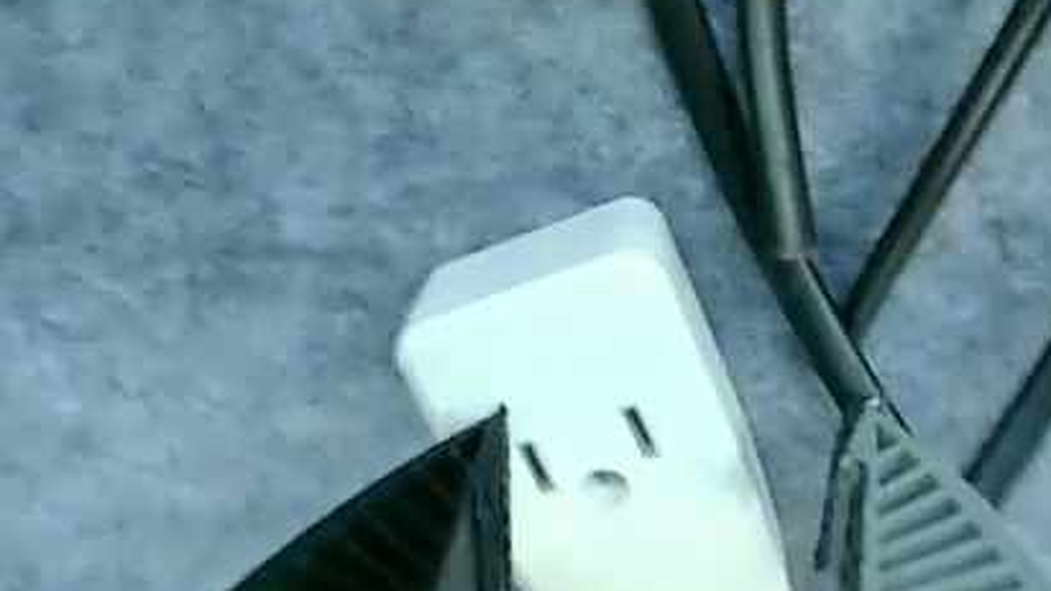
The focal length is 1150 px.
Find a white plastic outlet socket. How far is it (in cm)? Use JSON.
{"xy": [586, 374], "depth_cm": 12.2}
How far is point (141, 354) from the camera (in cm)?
13.4
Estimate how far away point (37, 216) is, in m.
0.13
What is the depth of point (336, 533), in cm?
10.8
